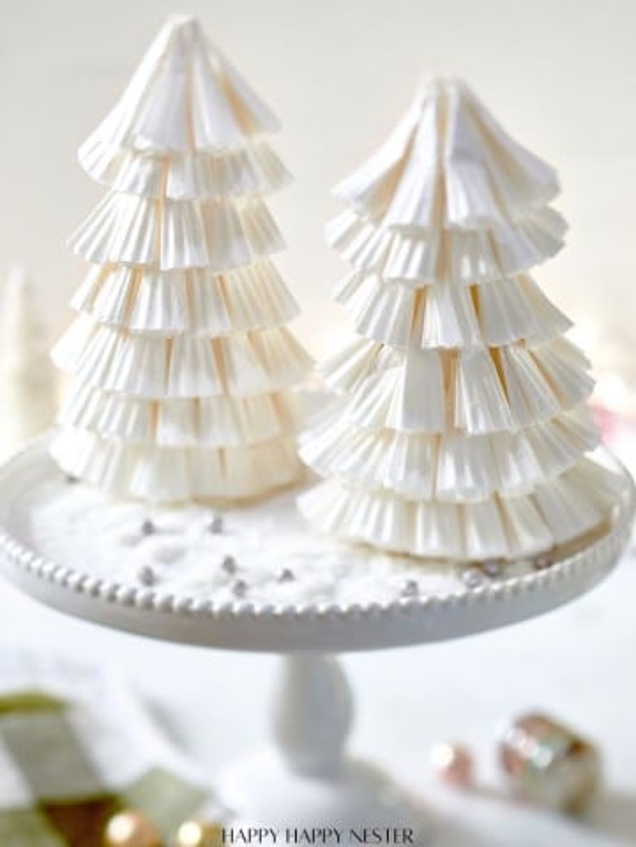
Question: Quick check: how far is the point at (166, 286) from the gold ornament at (550, 763), in cm? No need to be exact. Digits only.
Answer: 31

Question: Of the gold ornament at (550, 763) and the point at (523, 584), which lies nearer to the camera?
Answer: point at (523, 584)

Question: Please estimate how far the point at (523, 584) lies from the point at (126, 336). Report lengths in cm. No need to be exact. Digits only.
Answer: 19

Question: What's the depth of the point at (264, 387) in this frame, in cm? No need to be exact. Digits only.
Answer: 89

